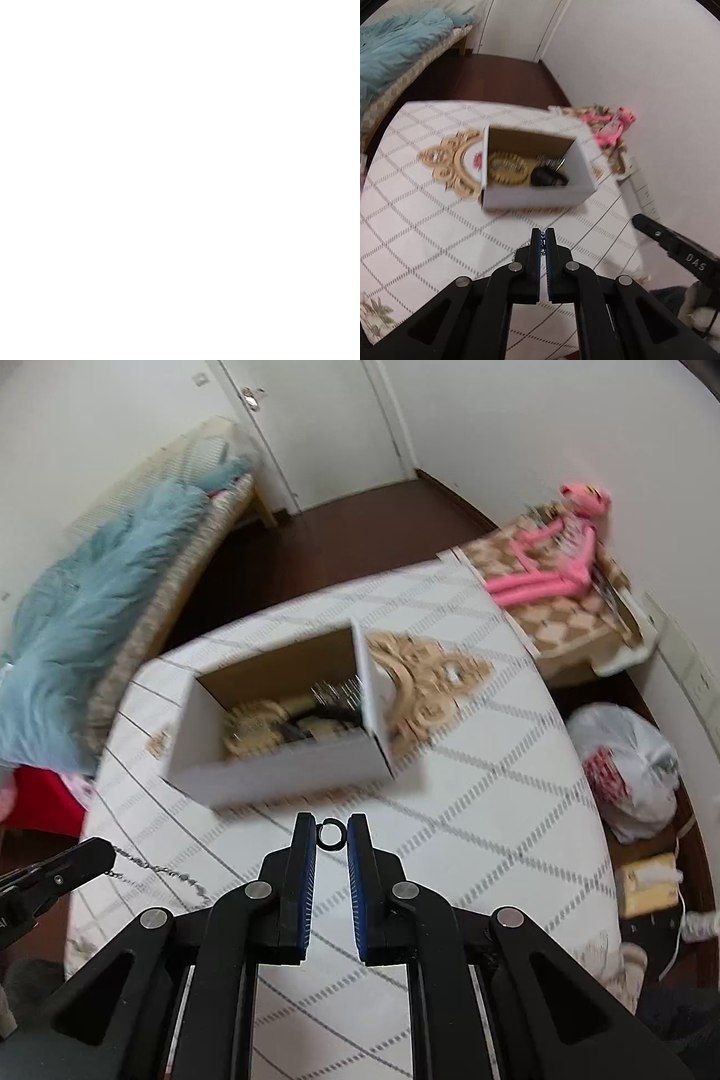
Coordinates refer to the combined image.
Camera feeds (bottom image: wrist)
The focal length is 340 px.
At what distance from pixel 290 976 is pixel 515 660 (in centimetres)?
33.1

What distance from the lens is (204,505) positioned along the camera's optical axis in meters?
1.079

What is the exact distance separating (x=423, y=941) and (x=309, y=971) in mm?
193

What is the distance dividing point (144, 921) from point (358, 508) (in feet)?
7.256

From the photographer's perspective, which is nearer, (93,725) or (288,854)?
(288,854)

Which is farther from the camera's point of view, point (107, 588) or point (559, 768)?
point (107, 588)

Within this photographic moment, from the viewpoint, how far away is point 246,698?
347 mm

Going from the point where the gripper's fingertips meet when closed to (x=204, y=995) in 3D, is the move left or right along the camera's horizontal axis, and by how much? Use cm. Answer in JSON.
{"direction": "left", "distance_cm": 1.7}

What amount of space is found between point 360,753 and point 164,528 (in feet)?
3.474

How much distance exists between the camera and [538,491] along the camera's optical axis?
2.350 feet

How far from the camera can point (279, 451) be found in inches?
65.65

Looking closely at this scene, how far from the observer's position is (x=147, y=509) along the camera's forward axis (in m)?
1.235

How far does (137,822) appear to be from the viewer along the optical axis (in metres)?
0.315

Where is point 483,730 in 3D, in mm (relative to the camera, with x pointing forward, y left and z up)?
(270, -102, -8)

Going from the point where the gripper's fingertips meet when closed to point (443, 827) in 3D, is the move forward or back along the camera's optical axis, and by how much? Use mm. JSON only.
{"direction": "forward", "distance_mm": 107}

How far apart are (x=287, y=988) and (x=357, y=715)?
23.0cm

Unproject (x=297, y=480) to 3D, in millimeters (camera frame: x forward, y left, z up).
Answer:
(1878, 376, 1635)

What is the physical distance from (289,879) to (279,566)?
1.756 meters

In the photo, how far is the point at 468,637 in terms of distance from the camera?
333mm

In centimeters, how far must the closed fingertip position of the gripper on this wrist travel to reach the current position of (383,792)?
14.0

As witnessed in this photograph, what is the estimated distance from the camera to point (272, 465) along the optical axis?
5.722 ft

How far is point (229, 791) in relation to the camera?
26.6 cm

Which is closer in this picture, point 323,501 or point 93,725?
point 93,725

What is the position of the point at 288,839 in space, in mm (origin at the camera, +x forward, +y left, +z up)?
(261, 57, -97)

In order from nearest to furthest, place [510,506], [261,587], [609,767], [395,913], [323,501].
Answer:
1. [395,913]
2. [609,767]
3. [510,506]
4. [261,587]
5. [323,501]

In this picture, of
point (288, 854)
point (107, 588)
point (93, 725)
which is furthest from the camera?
point (107, 588)

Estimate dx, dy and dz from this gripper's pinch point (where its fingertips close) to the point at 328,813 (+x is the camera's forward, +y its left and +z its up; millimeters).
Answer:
(139, 15, -32)
